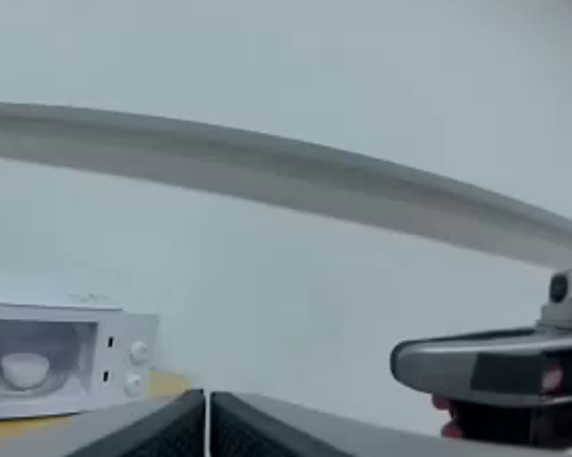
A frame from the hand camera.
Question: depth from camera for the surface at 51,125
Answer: 0.902 m

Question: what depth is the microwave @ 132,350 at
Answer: 0.592 m

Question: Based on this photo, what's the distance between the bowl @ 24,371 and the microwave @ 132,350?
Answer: 0.237 m

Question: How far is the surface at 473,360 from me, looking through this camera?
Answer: 0.146 m

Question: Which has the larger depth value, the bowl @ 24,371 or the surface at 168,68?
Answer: The surface at 168,68

